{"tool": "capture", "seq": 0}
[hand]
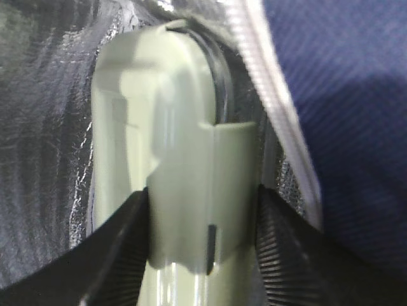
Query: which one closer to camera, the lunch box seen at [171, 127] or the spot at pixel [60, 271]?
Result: It's the spot at pixel [60, 271].
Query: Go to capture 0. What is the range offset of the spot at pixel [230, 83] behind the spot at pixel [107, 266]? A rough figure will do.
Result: Looks like 35 millimeters.
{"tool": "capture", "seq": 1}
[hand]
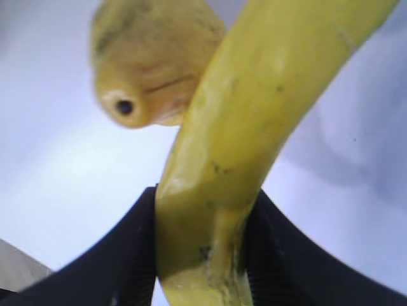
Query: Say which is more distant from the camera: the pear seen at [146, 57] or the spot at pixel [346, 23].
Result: The more distant is the pear seen at [146, 57].
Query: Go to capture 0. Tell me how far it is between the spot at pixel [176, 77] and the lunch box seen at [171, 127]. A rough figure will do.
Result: Roughly 16 millimeters.
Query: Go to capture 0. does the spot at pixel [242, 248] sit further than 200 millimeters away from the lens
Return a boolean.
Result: false
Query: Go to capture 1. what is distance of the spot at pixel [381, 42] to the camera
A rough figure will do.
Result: The camera is 170 millimeters from the spot at pixel [381, 42].
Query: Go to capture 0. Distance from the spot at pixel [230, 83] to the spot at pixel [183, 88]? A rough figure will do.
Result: I'd say 17 millimeters.
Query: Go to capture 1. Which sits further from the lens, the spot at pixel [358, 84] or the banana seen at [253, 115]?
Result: Probably the spot at pixel [358, 84].
